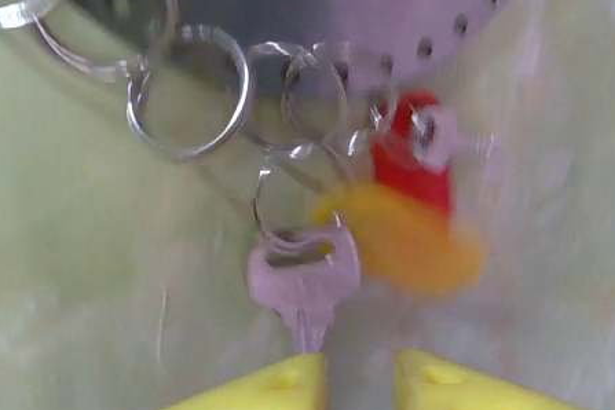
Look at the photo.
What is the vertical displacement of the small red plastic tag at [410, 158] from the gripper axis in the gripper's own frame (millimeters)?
18 mm up

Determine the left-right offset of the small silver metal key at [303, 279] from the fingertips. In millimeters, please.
12 mm left

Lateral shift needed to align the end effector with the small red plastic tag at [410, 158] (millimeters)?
13 mm right

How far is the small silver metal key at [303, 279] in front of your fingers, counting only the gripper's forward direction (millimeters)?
30 mm

